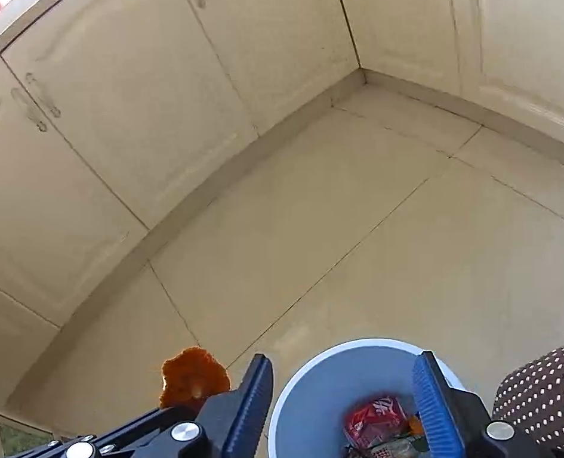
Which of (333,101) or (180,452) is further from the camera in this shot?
(333,101)

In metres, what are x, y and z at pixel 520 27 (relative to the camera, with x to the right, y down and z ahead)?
(0.479, -0.456, 0.580)

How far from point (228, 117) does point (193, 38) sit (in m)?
0.261

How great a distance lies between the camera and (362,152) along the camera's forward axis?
101.7 centimetres

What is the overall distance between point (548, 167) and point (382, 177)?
0.447m

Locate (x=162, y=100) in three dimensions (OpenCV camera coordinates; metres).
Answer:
(-0.312, -0.329, 0.870)

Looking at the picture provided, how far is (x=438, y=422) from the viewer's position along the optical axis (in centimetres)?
7.8

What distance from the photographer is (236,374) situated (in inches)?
29.66

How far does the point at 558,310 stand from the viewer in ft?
1.813

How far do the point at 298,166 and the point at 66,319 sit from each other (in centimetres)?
85.0

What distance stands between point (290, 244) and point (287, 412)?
0.529 metres

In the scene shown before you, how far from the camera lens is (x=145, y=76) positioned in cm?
81.0

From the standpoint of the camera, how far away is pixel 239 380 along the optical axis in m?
0.741

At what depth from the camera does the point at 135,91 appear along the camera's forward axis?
0.814 meters

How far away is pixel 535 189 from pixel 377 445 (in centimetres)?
68.2

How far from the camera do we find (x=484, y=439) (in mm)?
61

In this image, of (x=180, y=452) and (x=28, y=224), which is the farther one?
(x=28, y=224)

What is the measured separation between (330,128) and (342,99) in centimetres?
16.0

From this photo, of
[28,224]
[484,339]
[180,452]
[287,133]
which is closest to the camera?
[180,452]

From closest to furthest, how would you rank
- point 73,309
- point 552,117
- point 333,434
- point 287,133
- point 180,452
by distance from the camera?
point 180,452, point 333,434, point 552,117, point 73,309, point 287,133

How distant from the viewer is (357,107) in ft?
3.814

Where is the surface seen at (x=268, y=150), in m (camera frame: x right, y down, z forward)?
(-0.045, -0.248, 1.151)

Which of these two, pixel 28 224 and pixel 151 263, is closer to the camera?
pixel 28 224
